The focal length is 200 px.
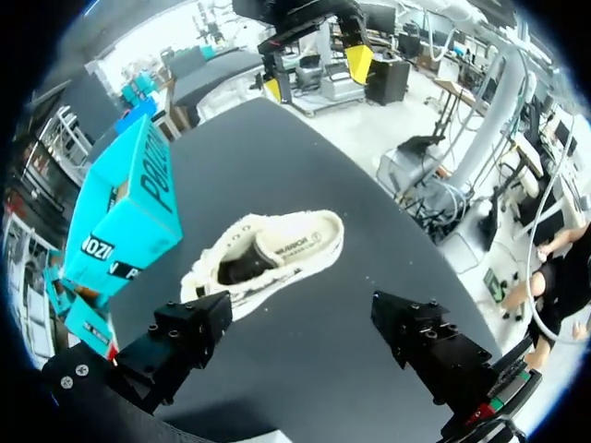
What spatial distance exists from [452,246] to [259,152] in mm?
985

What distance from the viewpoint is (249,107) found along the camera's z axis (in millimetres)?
533

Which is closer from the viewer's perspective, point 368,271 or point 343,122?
point 368,271

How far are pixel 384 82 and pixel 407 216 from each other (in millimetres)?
1953

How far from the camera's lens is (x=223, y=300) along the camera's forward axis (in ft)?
0.289

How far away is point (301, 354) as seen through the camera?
23.0 centimetres

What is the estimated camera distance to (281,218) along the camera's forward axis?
0.835 ft

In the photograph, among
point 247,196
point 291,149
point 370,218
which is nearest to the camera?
point 370,218

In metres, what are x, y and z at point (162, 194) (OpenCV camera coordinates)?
(-0.279, -0.066, 0.316)

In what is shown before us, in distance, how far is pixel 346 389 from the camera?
198 millimetres

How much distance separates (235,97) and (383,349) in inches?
113.42

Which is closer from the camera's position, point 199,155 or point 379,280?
point 379,280

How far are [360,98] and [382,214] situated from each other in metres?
2.019

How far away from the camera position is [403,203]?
40.08 inches

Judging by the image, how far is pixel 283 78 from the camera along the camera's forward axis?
178mm

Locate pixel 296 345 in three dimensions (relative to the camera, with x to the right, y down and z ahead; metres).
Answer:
(-0.006, 0.165, 0.237)

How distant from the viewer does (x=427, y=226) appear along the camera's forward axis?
92.9 cm
